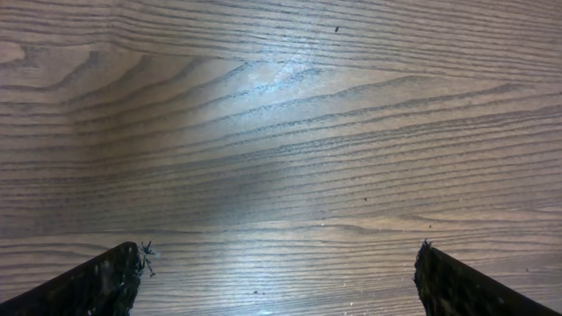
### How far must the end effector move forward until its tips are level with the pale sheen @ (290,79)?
13.9 cm

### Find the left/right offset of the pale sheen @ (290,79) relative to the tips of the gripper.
0.7 cm right

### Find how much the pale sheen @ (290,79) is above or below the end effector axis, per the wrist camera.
3.3 cm up

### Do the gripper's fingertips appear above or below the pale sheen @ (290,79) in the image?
below

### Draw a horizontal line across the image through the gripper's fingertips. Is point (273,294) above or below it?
below

